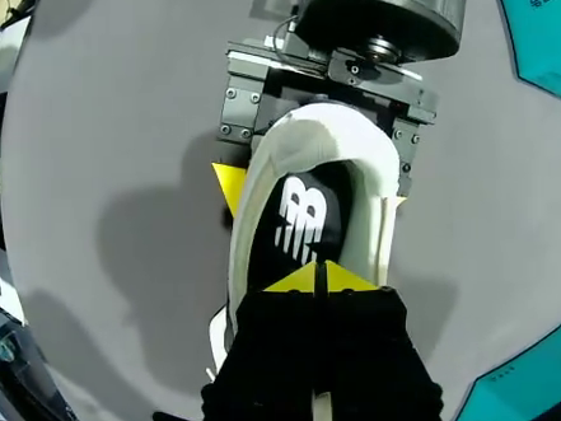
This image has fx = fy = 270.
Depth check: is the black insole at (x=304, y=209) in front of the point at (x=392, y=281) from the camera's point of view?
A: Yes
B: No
A
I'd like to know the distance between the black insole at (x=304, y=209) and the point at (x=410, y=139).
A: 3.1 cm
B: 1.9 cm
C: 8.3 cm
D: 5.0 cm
C
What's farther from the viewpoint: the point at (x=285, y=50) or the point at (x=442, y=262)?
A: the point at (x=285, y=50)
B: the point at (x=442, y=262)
B
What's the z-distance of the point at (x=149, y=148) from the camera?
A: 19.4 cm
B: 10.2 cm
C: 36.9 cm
A
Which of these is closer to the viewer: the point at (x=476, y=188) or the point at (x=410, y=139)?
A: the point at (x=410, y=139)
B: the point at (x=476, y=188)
A
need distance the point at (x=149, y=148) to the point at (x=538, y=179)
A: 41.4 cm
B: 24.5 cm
A
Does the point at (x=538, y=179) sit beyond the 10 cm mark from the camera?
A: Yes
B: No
A
